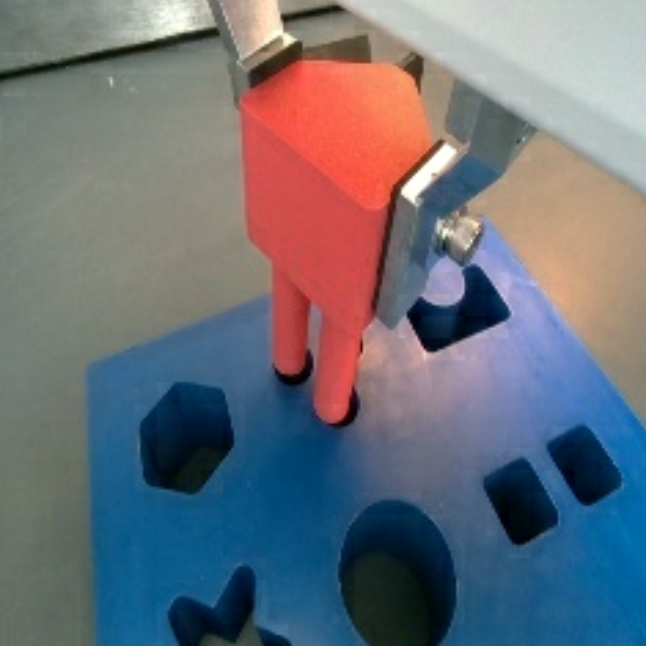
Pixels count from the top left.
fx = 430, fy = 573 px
| range delta the blue block at (290,529) minus pixel (388,306) | 0.04 m |
| distance from camera to pixel (188,372) | 0.20 m |
| pixel (301,336) depth (from camera) | 0.18 m |
